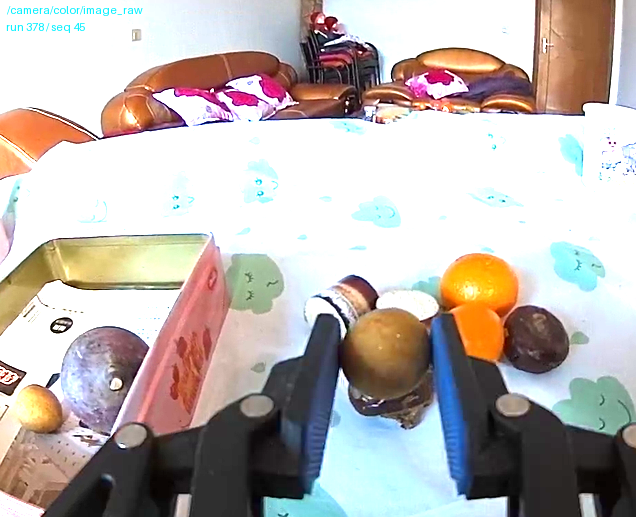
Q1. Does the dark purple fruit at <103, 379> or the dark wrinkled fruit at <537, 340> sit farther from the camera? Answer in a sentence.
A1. In terms of distance to the camera, between the dark purple fruit at <103, 379> and the dark wrinkled fruit at <537, 340> the larger belongs to the dark wrinkled fruit.

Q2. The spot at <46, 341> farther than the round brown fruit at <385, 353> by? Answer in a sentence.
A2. Behind the round brown fruit at <385, 353>, at a greater camera distance, sits the spot at <46, 341>, by 0.128 m.

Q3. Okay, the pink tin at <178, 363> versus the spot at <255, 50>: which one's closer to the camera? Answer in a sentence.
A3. Between the pink tin at <178, 363> and the spot at <255, 50>, the one that comes first in depth is the pink tin at <178, 363>.

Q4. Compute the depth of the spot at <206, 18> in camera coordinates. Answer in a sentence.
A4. The spot at <206, 18> lies at roughly 3.040 m from the camera.

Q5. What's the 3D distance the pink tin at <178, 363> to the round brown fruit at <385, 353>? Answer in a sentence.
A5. A straight line from the pink tin at <178, 363> to the round brown fruit at <385, 353> would be 0.116 m long.

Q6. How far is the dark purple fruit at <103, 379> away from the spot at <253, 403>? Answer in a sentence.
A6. The straight-line distance between the dark purple fruit at <103, 379> and the spot at <253, 403> is 0.106 m.

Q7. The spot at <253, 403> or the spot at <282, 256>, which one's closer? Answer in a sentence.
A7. Looking at the spot at <282, 256> and the spot at <253, 403>, the camera sits closer to the spot at <253, 403>.

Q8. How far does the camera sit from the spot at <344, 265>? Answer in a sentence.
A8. The camera is separated from the spot at <344, 265> by 0.303 m.

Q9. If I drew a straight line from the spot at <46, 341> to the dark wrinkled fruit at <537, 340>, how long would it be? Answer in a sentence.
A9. The spot at <46, 341> and the dark wrinkled fruit at <537, 340> are 0.298 m apart.

